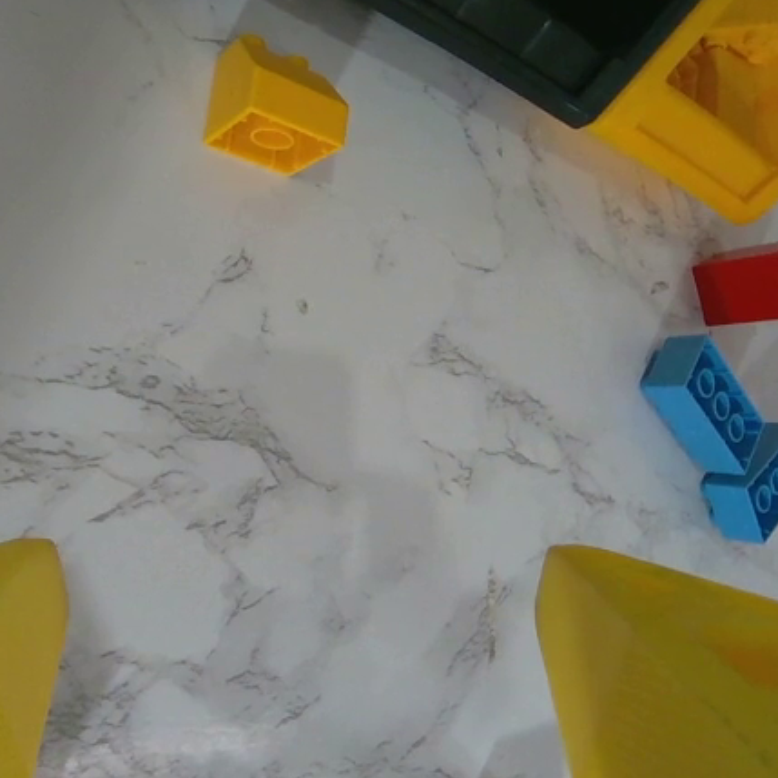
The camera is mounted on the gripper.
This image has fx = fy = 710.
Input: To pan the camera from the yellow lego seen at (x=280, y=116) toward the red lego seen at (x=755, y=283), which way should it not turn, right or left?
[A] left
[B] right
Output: A
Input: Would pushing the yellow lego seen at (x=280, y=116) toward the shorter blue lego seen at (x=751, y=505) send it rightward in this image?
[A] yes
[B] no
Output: A
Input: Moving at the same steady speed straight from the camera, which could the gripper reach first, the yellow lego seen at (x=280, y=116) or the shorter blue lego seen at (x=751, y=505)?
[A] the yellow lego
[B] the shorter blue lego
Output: A
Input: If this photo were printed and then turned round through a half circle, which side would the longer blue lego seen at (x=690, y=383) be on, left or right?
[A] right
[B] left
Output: B
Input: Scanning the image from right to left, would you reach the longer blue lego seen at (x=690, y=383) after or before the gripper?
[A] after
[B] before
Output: B
